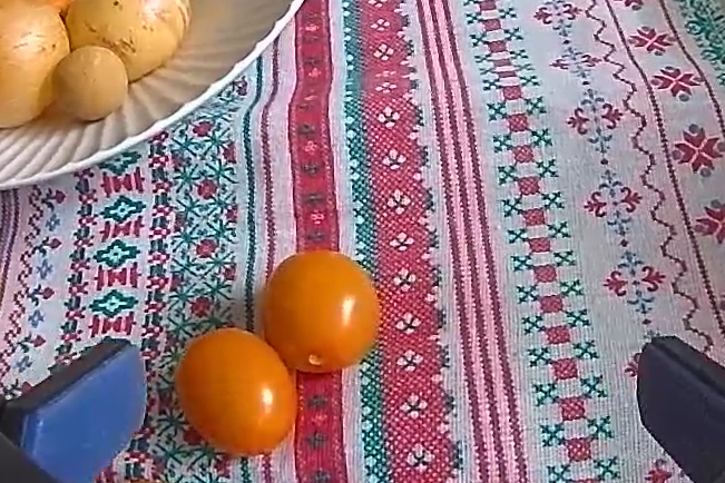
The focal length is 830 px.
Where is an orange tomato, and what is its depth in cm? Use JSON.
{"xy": [320, 305], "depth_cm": 21.8}
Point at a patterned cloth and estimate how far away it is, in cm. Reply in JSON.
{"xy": [523, 99], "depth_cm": 27.1}
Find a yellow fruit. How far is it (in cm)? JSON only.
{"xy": [5, 45], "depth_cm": 25.9}
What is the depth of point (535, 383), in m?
0.213
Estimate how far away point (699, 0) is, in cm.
29.9
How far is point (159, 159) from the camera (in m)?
0.278
